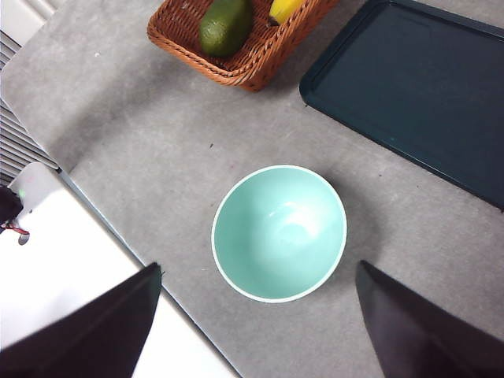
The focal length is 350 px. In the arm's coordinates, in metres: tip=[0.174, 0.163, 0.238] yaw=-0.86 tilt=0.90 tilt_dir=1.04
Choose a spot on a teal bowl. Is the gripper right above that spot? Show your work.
Teal bowl: at (280, 233)
Going straight down, the gripper lands at: (350, 330)
Error right in the picture: about -0.058 m
Error up in the picture: about 0.089 m
Picture right, in the arm's axes = (cos(yaw), sin(yaw)) = (cos(-0.86), sin(-0.86)) = (0.652, -0.758)
Picture up, in the arm's axes = (-sin(yaw), cos(yaw)) = (0.758, 0.652)
Move = error right * picture right + error up * picture up = -0.058 * (0.652, -0.758) + 0.089 * (0.758, 0.652) = (0.030, 0.102) m
Target = tip + move = (0.174, 0.163) + (0.030, 0.102) = (0.204, 0.265) m
Length of the move = sqrt(0.030^2 + 0.102^2) = 0.106 m
Lined up (within 0.02 m)? 0.106 >= 0.02, so no
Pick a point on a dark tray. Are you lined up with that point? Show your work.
Dark tray: at (409, 87)
Going straight down, the gripper lands at: (350, 330)
Error right in the picture: about 0.085 m
Error up in the picture: about 0.229 m
Picture right, in the arm's axes = (cos(yaw), sin(yaw)) = (cos(-0.86), sin(-0.86)) = (0.652, -0.758)
Picture up, in the arm's axes = (-sin(yaw), cos(yaw)) = (0.758, 0.652)
Move = error right * picture right + error up * picture up = 0.085 * (0.652, -0.758) + 0.229 * (0.758, 0.652) = (0.229, 0.085) m
Target = tip + move = (0.174, 0.163) + (0.229, 0.085) = (0.403, 0.248) m
Length of the move = sqrt(0.229^2 + 0.085^2) = 0.244 m
Lined up (within 0.02 m)? 0.244 >= 0.02, so no
